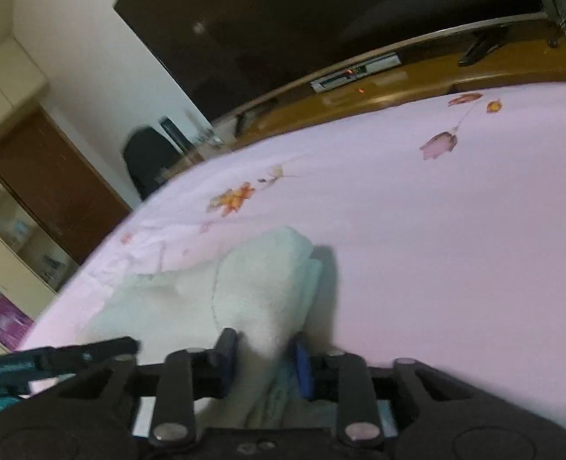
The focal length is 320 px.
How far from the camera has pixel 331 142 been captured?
1.096 feet

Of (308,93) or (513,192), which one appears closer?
(513,192)

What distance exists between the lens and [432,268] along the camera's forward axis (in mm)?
144

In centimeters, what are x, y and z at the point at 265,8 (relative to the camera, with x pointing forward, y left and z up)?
(73.5, 4.0, 59.9)

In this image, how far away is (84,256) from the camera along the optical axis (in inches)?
107.84

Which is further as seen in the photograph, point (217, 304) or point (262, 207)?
point (262, 207)

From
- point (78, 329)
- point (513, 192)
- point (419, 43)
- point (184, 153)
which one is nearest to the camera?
point (513, 192)

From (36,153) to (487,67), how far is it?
3363mm

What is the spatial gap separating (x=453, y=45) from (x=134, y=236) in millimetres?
777

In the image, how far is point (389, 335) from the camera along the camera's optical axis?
13.0 centimetres

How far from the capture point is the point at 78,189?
2.756 metres

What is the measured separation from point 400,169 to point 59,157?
334.8 centimetres

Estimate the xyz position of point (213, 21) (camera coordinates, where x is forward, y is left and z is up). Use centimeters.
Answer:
(84.1, 20.2, 64.4)

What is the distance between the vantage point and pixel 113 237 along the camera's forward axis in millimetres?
591

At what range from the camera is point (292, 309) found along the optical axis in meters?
0.144

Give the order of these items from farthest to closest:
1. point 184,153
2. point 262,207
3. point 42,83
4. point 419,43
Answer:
point 42,83
point 184,153
point 419,43
point 262,207

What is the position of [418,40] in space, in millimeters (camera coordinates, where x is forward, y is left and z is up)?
(608, -309, 438)

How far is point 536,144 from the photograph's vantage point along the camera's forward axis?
159 mm

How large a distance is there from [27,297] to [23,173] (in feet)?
3.839

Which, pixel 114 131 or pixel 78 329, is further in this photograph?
pixel 114 131

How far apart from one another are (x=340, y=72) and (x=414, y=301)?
806 mm

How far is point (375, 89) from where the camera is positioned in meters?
0.683

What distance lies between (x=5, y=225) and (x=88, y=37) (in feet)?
6.082
